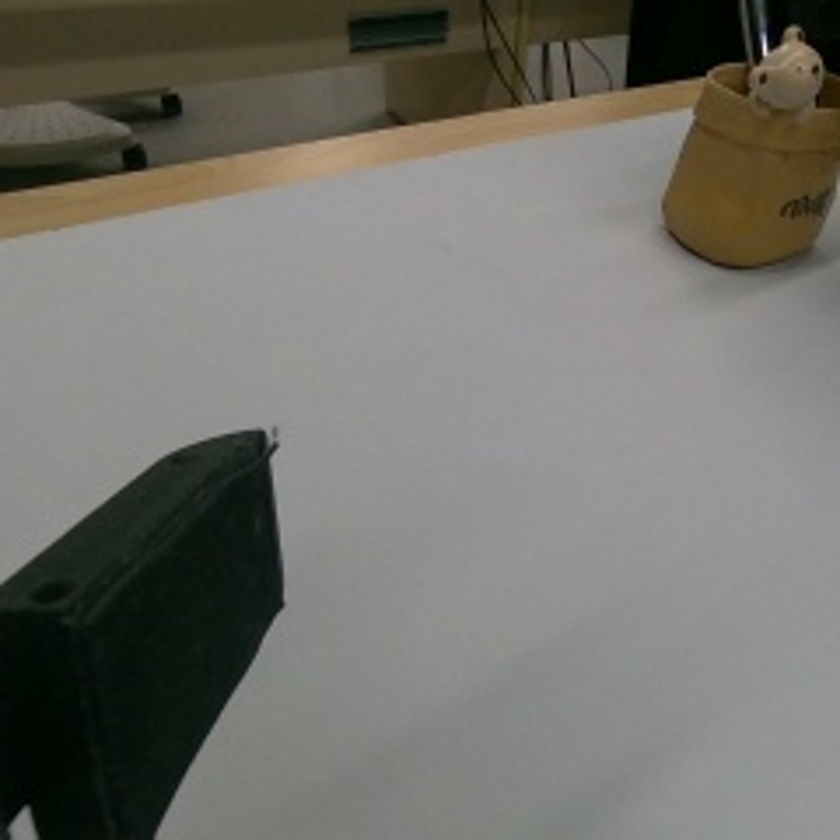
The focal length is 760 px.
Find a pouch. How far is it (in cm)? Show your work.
Position in the image: (754, 173)
Endpoints: (684, 140), (834, 190)
Apparent span = √((834 − 684)² + (190 − 140)²) = 158 px
Physical span ≈ 7.5 cm
Depth = focal length × physical span ÷ apparent span = 760 × 7.5 ÷ 158 = 36.1 cm
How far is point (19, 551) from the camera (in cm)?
21.6
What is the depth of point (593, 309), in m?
0.337
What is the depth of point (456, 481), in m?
0.251
